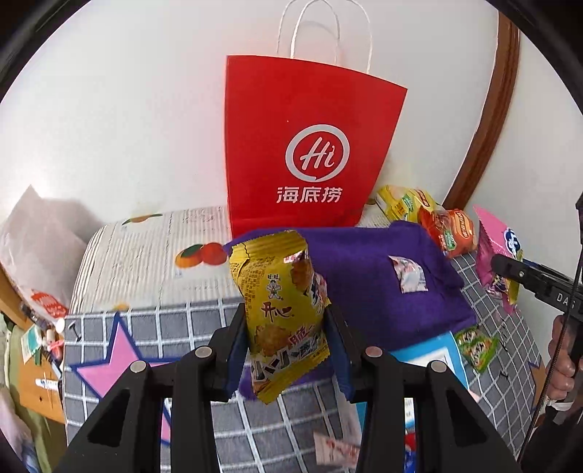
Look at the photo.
**Question:** With the camera as the reference point, is the purple towel near x=353, y=260 farther or closer than the yellow snack packet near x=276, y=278?
**Answer:** farther

**Question:** For grasp planning: is the width of the yellow snack packet more than 2cm?
**Answer:** yes

**Question:** How do I get the red paper bag near x=308, y=130 to the location of the purple towel near x=353, y=260? Answer in camera directions: left/right, up/down, forward/back. I need it in centimeters.
**Answer:** right 7.9, down 15.0 and forward 11.6

